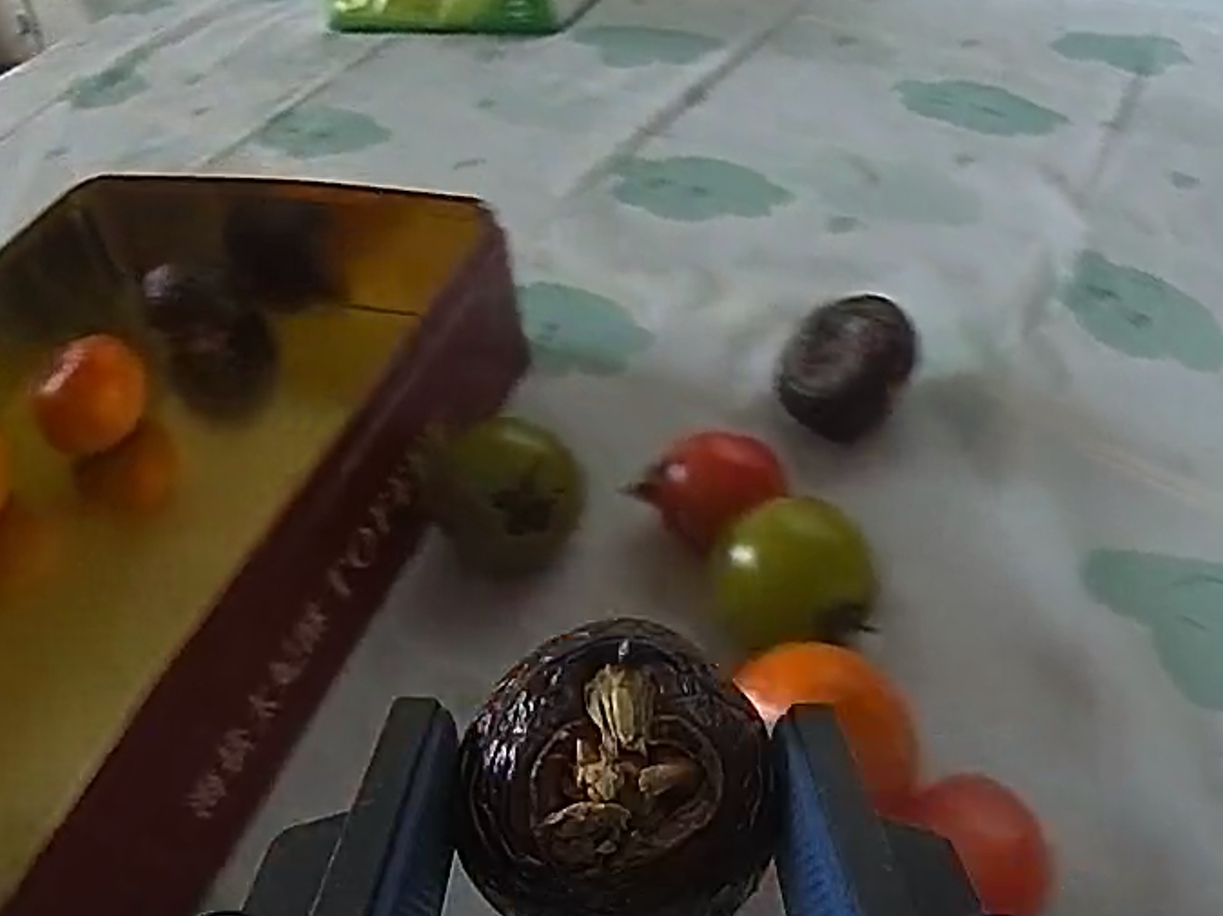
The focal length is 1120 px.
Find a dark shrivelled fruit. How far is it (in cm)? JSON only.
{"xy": [617, 780], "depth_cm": 10.6}
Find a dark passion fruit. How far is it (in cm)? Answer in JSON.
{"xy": [850, 363], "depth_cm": 28.4}
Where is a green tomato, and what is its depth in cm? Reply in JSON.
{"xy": [788, 568], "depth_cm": 23.0}
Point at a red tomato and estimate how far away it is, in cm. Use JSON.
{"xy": [989, 820], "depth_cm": 18.3}
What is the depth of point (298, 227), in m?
0.347
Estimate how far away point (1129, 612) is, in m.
0.244
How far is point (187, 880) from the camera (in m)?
0.210
